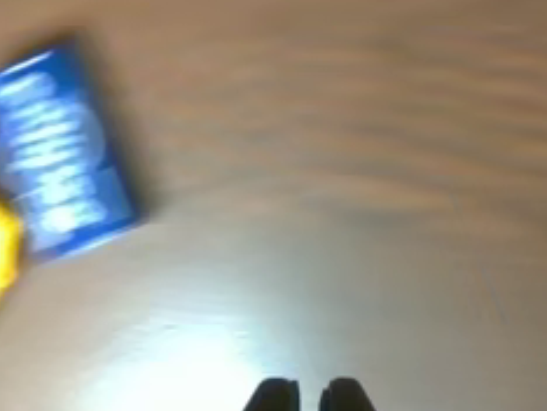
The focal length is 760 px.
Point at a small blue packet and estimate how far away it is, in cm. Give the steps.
Pixel: (52, 150)
Edges: (17, 62), (90, 244)
Size in the image = sqrt((90 - 17)^2 + (244 - 62)^2) = 196 px
Physical size: about 7.6 cm
Distance from the camera = focal length * physical size / size in the image = 760 * 7.6 / 196 = 29.5 cm
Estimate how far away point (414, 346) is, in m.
0.305
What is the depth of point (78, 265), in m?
0.316
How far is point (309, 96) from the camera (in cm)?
30.4
